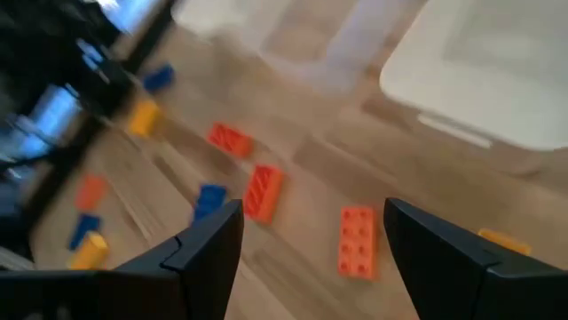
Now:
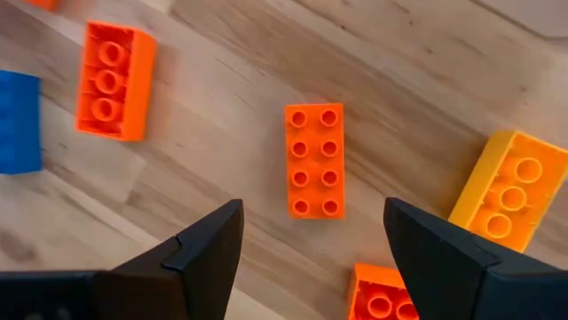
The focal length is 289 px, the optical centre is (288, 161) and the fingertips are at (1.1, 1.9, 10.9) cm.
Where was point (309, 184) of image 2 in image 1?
[349, 253]
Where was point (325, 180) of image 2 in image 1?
[359, 252]
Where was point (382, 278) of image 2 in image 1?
out of view
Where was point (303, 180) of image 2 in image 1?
[346, 250]
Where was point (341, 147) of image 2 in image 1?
[369, 232]
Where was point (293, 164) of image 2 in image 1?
[342, 240]
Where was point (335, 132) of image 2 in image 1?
[366, 223]
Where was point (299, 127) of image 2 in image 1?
[346, 219]
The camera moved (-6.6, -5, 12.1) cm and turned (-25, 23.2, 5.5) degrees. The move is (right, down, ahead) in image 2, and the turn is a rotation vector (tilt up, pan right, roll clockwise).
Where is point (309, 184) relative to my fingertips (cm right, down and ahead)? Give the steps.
In image 1: (349, 253)
Lens distortion: small
With the camera's turn undone = (349, 253) rotated by (25, -23.2, -5.5) degrees = (231, 122)
Shift in x = 231 - 309 = -78 px
Pixels from centre = 231 - 288 = -57 px
Depth = (focal length × move right - pixels from centre × move ahead) / shift = (289 × (-6.6) - (-57) × 12.1) / (-78) = (-1907.4 - (-689.7)) / (-78) = -1217.7 / (-78) = 15.6 cm
Right of the camera = (x - centre x) × depth / focal length = (309 - 288) × 15.6 / 289 = 1.1 cm
Down from the camera = (y - centre y) × depth / focal length = (184 - 161) × 15.6 / 289 = 1.2 cm
Offset = (right, down, depth) - fingertips = (1.1, 1.2, 15.6) - (1.1, 1.9, 10.9) = (0.0, -0.7, 4.7) cm
Would closing now pinch that exact spot? no
